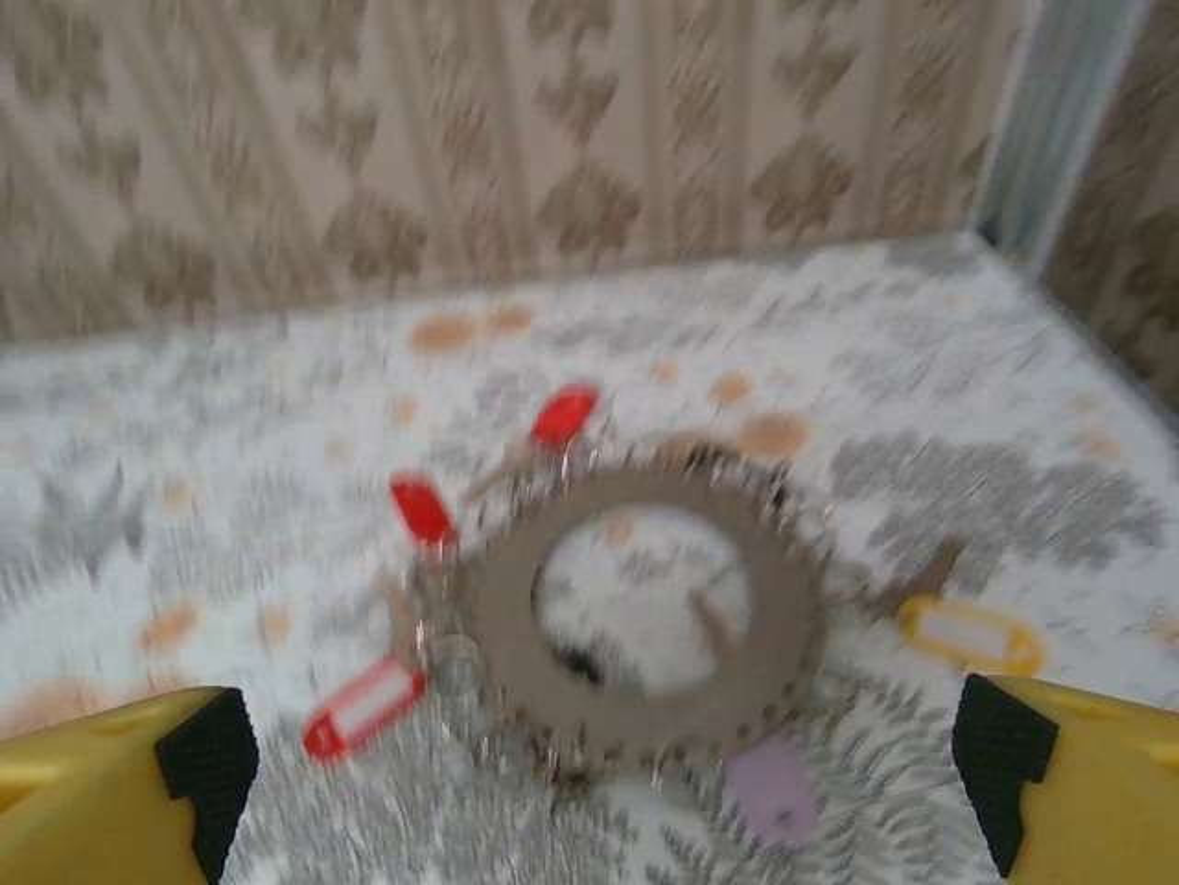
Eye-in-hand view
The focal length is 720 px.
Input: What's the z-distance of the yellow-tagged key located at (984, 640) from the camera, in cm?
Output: 25.9
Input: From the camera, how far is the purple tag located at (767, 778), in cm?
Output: 23.2
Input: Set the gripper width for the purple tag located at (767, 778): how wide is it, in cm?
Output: 2.5
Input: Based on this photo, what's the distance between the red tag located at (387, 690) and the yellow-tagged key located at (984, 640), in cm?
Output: 21.9
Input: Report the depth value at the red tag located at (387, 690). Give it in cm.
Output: 26.4
